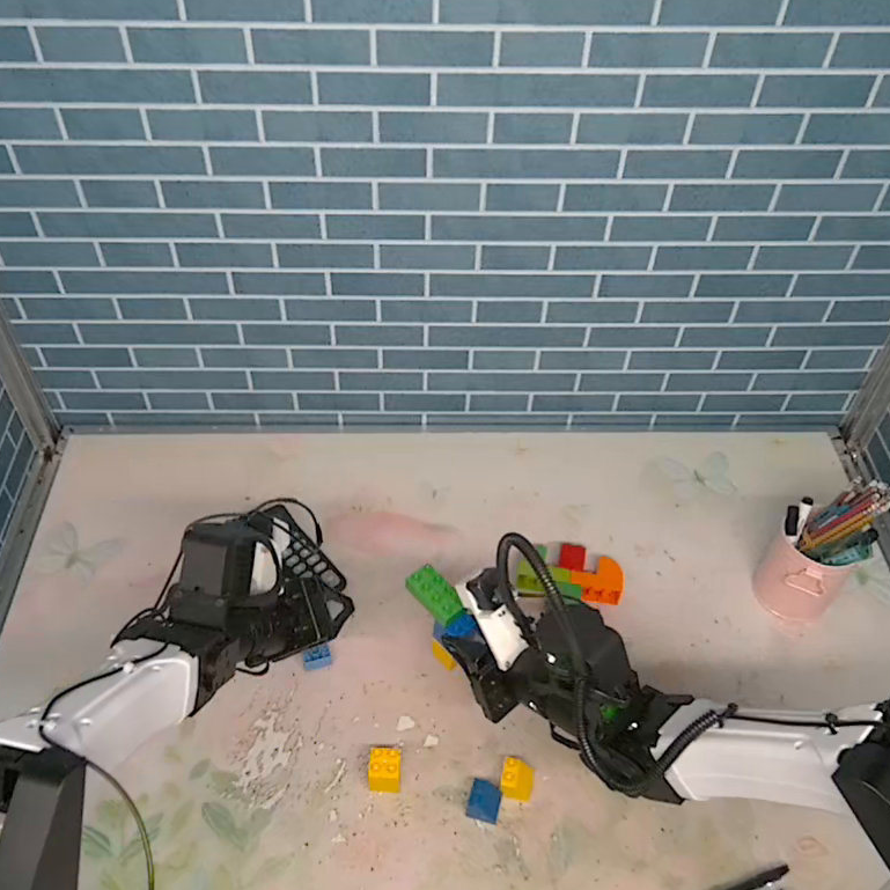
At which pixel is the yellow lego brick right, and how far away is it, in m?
(517, 782), 0.891 m
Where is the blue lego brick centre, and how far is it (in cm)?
(485, 800), 87.3 cm
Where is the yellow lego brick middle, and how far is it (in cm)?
(383, 773), 87.6 cm
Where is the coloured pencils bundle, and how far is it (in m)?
(840, 532), 0.968 m
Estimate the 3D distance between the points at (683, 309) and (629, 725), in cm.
62.5
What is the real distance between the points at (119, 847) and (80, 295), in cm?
66.8
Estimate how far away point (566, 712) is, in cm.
74.1
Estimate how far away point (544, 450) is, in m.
1.227
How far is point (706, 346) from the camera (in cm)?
116.2
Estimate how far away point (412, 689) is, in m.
0.978
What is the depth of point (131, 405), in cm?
124.1
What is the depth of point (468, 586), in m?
0.782
